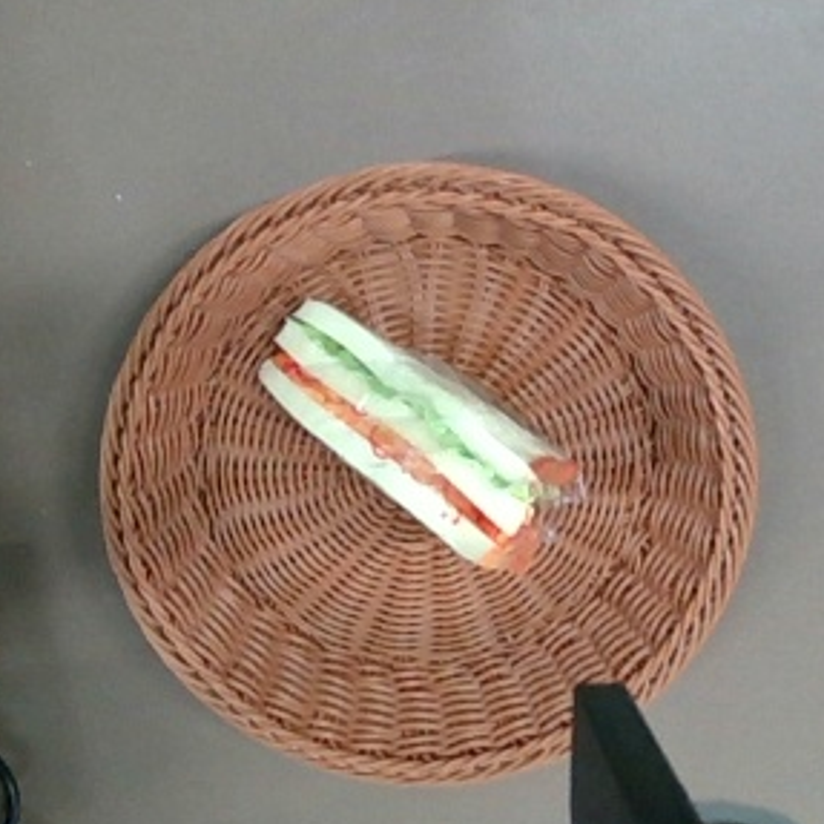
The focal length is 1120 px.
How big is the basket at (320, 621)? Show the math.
Actual size ≈ 28.9 cm
Edge pixels: (101, 473), (756, 473)
Size in the image = 756 - 101 = 655 px
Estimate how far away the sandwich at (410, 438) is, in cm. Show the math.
Actual size ≈ 5.6 cm
Edge pixels: (376, 486), (456, 377)
Size in the image = √((456 - 376)² + (486 - 377)²) = 135 px
Distance = focal length · actual size / size in the image = 1120 · 5.6 / 135 = 46.5 cm
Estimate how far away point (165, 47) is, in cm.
50.6
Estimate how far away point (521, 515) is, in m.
0.422
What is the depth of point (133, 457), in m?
0.495
